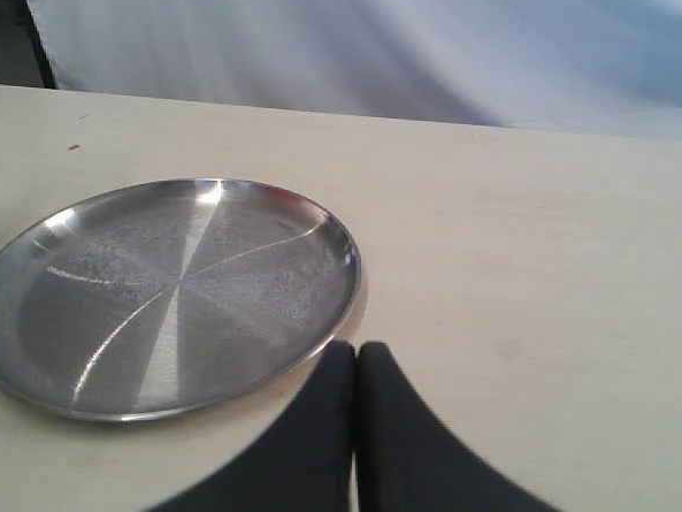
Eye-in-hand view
<question>At what distance from the camera does pixel (37, 285) appear?
[1] 75.0 cm
[2] 40.5 cm</question>
<answer>2</answer>
<question>What's the camera's distance to the tray at (165, 292)?
[1] 24.0 cm
[2] 69.0 cm
[3] 117.1 cm
[4] 40.7 cm</question>
<answer>4</answer>
<question>Now determine: pixel (37, 5) or pixel (199, 236), which is farther from the camera?
[1] pixel (199, 236)
[2] pixel (37, 5)</question>
<answer>2</answer>
<question>What is the depth value of pixel (123, 204)?
[1] 48.0 cm
[2] 75.2 cm</question>
<answer>1</answer>
<question>Distance of pixel (370, 262) from the lens?
[1] 93.2 cm
[2] 44.6 cm</question>
<answer>2</answer>
<question>From this vantage point, how far off is pixel (443, 395)?
[1] 18.8 cm
[2] 34.1 cm</question>
<answer>2</answer>
